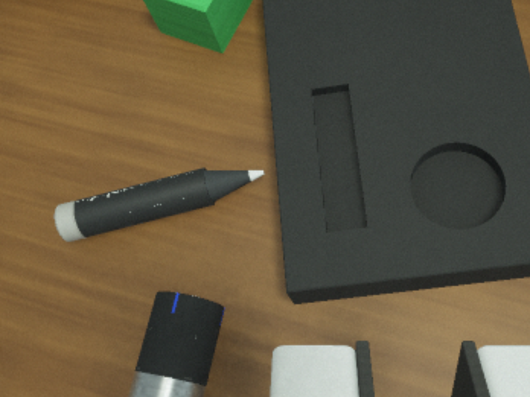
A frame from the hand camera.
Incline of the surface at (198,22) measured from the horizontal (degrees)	90°
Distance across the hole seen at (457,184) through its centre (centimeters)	3 cm
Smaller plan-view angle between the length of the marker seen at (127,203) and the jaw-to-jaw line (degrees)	13°
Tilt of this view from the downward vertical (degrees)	23°
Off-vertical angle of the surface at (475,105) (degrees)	90°
